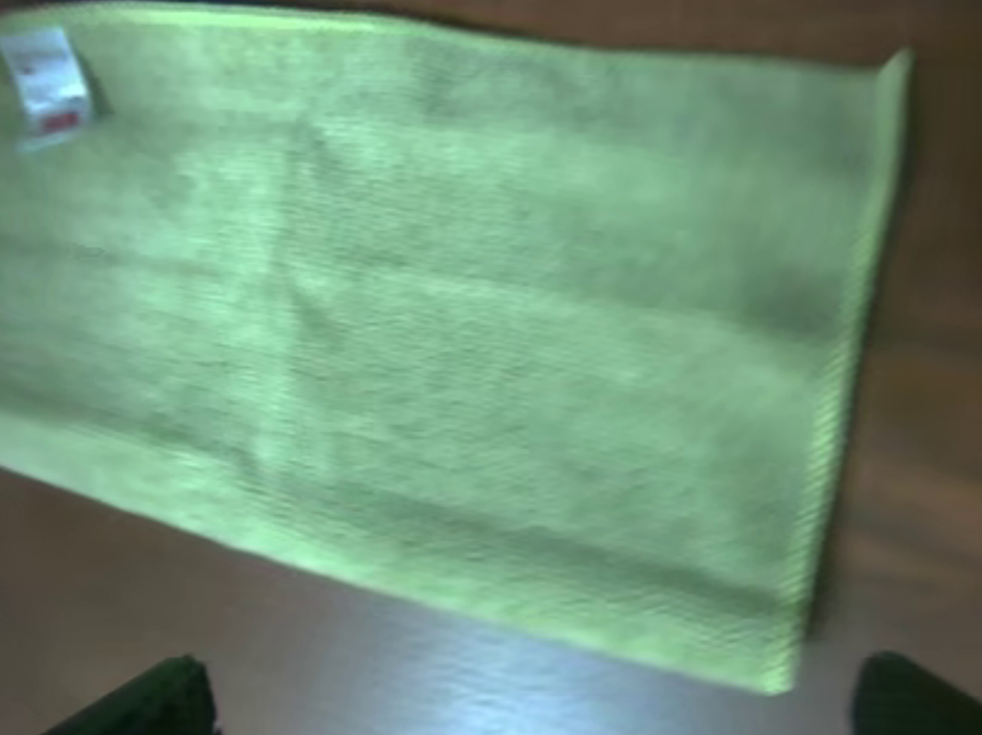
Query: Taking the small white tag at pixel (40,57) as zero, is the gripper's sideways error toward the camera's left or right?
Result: right
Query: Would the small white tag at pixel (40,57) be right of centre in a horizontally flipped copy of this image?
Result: yes
